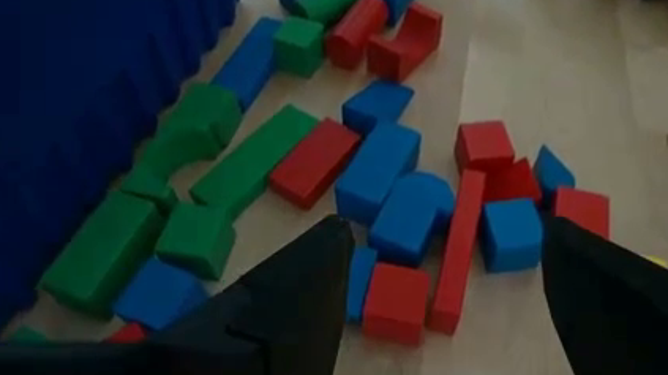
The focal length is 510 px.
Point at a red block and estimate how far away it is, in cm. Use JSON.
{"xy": [313, 163], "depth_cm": 32.2}
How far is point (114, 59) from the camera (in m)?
0.289
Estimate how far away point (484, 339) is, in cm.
27.1
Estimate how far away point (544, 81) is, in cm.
40.2
